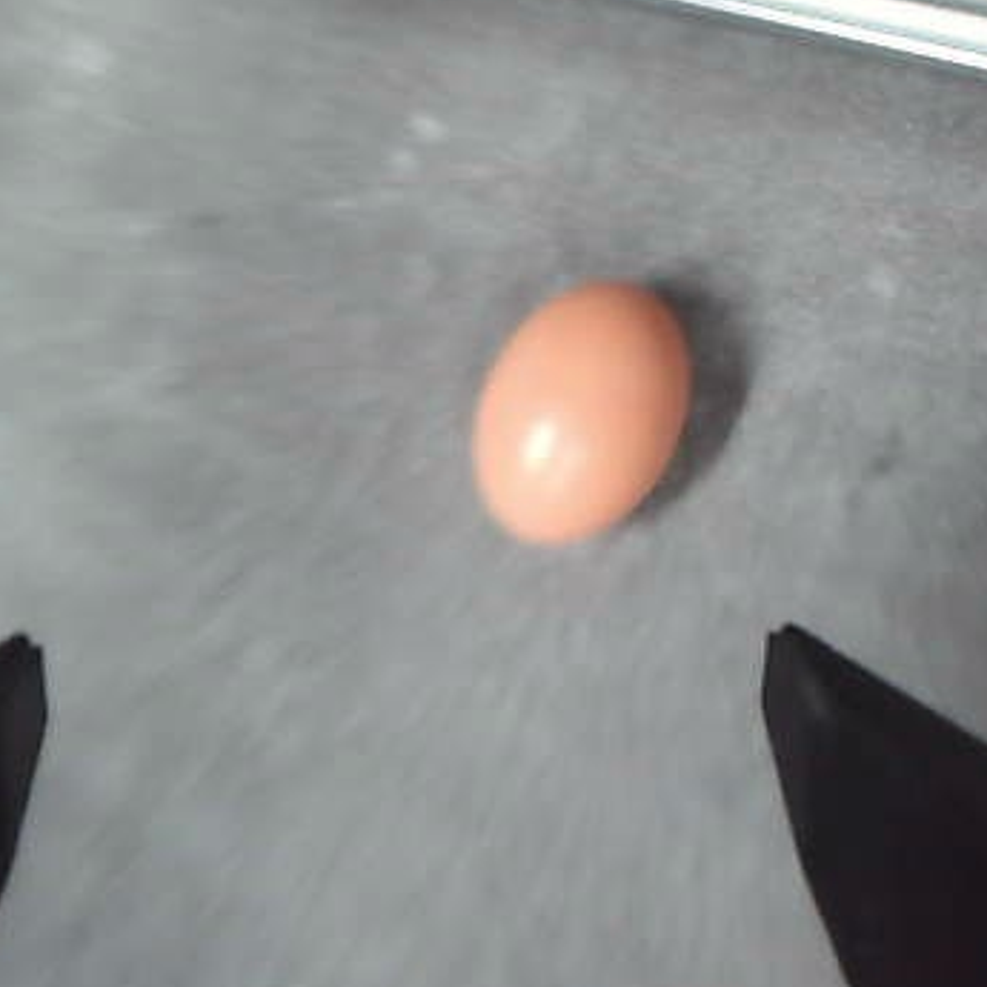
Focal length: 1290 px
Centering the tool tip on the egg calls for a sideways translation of 0.038 m to the right.
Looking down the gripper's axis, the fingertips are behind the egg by 0.142 m.
